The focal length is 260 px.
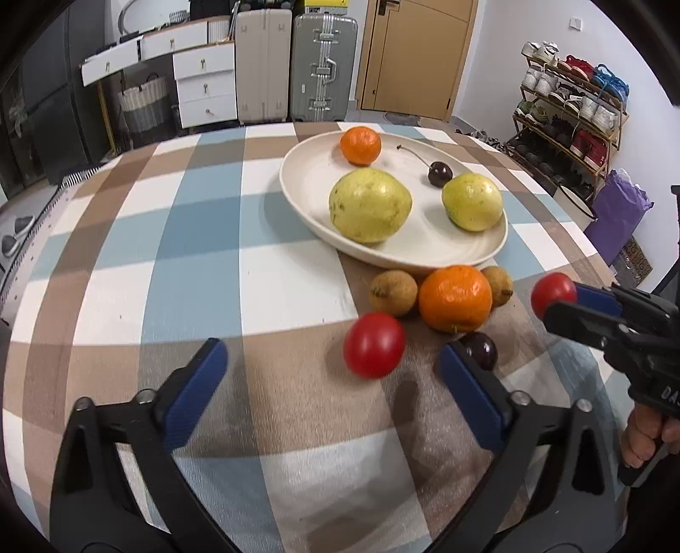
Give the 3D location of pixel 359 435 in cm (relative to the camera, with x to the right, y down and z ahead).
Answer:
(1.3, 7.9, 10.4)

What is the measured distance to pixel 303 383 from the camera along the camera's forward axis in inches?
4.69

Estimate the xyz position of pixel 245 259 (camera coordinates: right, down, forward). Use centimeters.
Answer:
(-5.7, -0.5, 16.6)

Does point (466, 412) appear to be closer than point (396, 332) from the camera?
Yes

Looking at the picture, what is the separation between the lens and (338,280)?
162 millimetres

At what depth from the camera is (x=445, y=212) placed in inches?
8.51

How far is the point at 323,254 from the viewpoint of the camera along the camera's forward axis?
175 mm

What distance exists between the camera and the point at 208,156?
25.4 cm

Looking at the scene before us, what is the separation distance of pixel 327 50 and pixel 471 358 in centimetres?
151.2

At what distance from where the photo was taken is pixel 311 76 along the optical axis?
1144mm

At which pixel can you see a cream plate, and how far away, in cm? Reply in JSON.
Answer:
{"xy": [310, 169], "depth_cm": 22.8}

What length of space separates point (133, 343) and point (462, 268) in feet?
0.626

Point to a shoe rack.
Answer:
[570, 114]

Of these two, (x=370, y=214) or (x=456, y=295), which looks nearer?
(x=456, y=295)

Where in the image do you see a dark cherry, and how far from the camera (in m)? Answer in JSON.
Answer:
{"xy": [482, 349], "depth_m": 0.113}

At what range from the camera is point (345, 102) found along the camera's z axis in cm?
130.9

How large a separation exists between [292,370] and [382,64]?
2160 mm

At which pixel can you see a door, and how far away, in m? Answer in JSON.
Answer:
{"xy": [412, 55], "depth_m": 1.478}

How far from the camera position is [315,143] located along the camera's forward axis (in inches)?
9.32

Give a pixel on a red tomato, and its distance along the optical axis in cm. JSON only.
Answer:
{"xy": [374, 345], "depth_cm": 10.9}

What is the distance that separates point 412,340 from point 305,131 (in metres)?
0.291

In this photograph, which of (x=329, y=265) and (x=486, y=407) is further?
(x=329, y=265)
